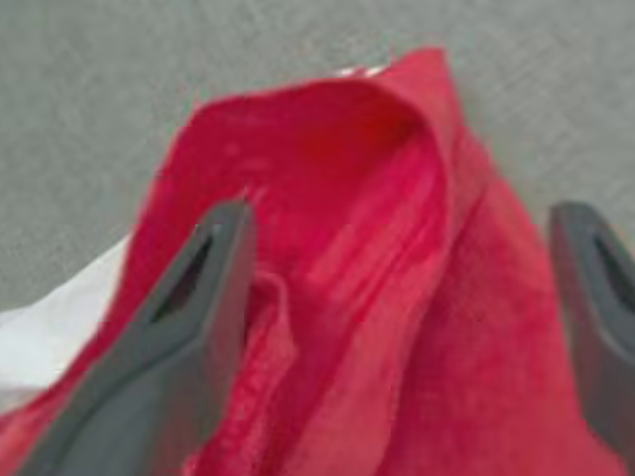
Can you measure the point at x=348, y=472 to the red garment seen at x=391, y=402? -> I'd say 0.018 m.
Say how far the point at x=322, y=270 is from the point at x=99, y=199. -> Somewhere around 0.067 m.
What is the depth value of the red garment seen at x=391, y=402? -> Close to 0.172 m.
distance from camera to the point at x=513, y=247? -> It's about 0.183 m away.
Seen from the camera, which is farther off, the point at x=391, y=43 or the point at x=348, y=472? -> The point at x=391, y=43.
What's the distance to the point at x=396, y=350 from the camera position? -> 0.173 m.
At what distance from the camera does the point at x=435, y=215 appear? -> 0.177 m from the camera.
